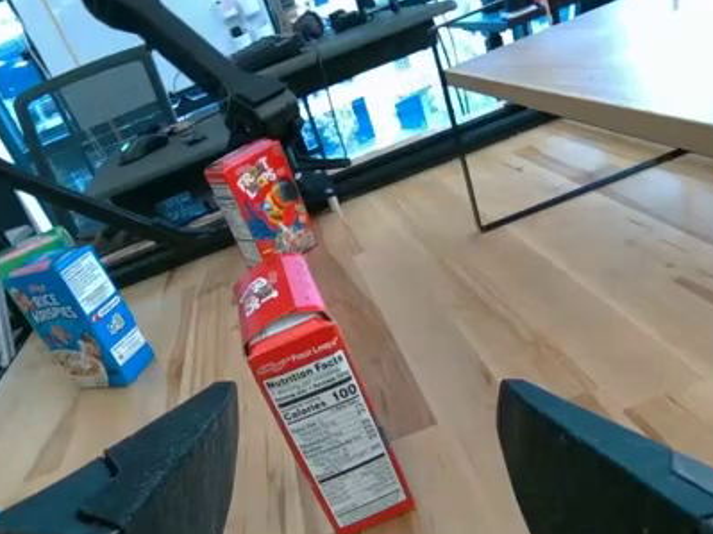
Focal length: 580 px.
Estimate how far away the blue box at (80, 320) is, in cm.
48.8
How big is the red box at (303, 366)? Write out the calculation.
Physical span ≈ 13.9 cm
Opposite edges: (255, 268), (379, 522)
Span in the image = sqrt((379 - 255)^2 + (522 - 268)^2) = 283 px
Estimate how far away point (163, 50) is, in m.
0.702
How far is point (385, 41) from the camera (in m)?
1.074
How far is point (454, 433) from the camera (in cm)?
32.7
